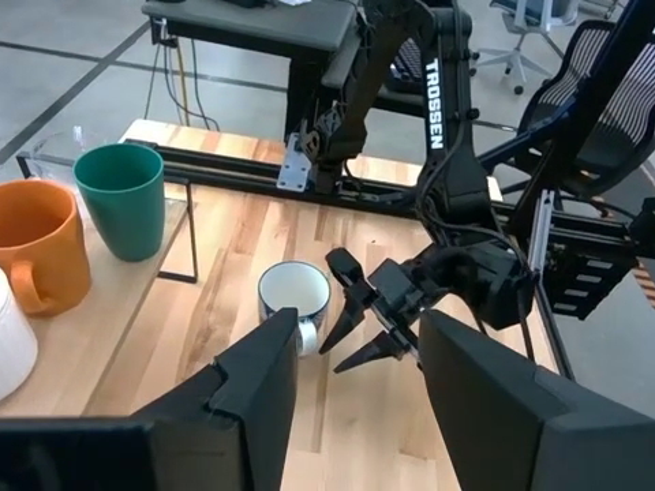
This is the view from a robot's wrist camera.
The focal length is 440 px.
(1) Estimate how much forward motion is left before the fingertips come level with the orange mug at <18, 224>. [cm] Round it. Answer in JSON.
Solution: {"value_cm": 28}
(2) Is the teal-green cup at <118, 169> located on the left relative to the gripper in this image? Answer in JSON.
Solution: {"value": true}
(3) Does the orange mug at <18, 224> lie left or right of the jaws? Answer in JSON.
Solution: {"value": "left"}
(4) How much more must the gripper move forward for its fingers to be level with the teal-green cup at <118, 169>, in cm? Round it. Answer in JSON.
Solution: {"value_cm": 35}
